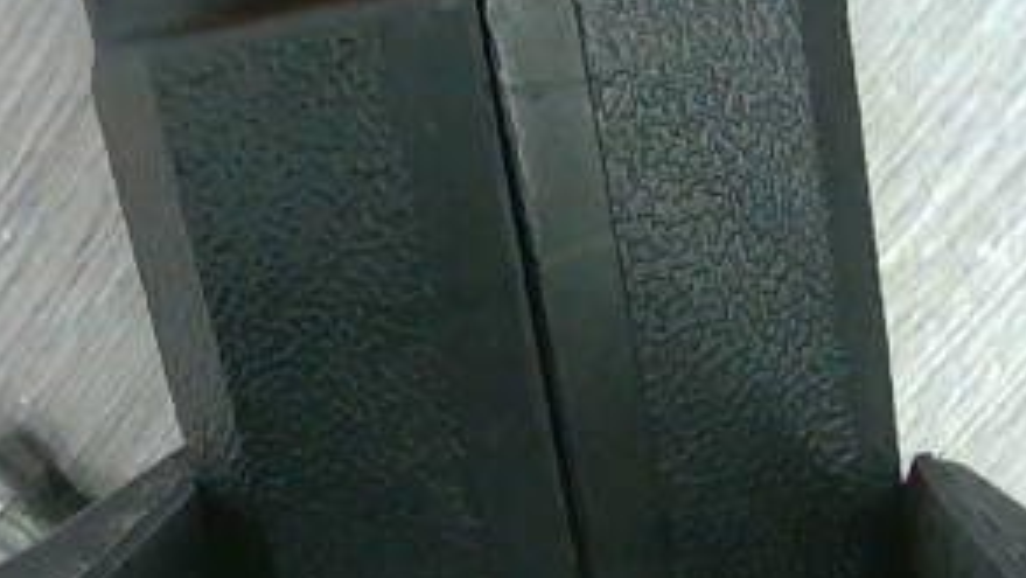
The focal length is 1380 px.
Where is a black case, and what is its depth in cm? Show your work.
Position in the image: (498, 215)
Opposite edges: (130, 224), (851, 98)
Size in the image = √((851 − 130)² + (224 − 98)²) = 732 px
Actual size ≈ 6.4 cm
Distance = focal length × actual size / size in the image = 1380 × 6.4 / 732 = 12.1 cm
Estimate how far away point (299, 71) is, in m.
0.111
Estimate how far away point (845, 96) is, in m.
0.121
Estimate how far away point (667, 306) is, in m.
0.120
